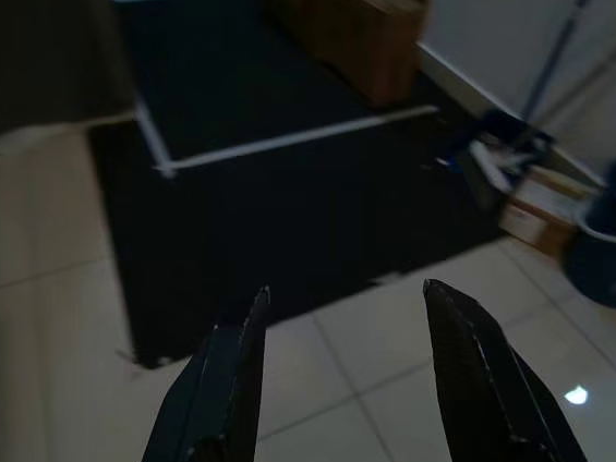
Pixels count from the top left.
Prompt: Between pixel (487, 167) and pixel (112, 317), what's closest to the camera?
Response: pixel (112, 317)

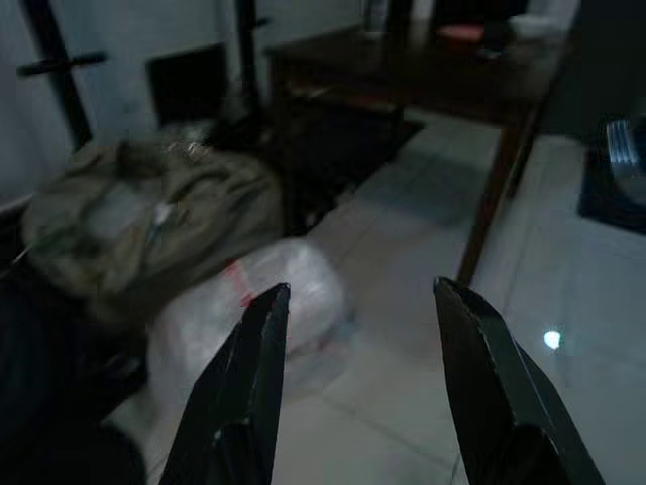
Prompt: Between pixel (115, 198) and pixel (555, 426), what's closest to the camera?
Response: pixel (555, 426)

